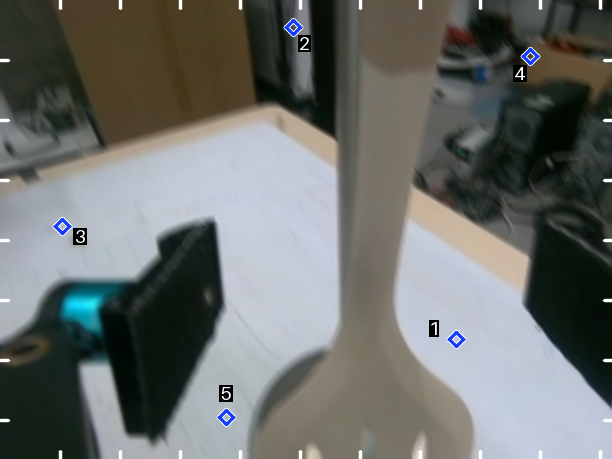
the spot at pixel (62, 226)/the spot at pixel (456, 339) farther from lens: The spot at pixel (62, 226).
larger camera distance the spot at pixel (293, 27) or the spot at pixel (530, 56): The spot at pixel (530, 56).
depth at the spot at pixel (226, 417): 0.3 meters.
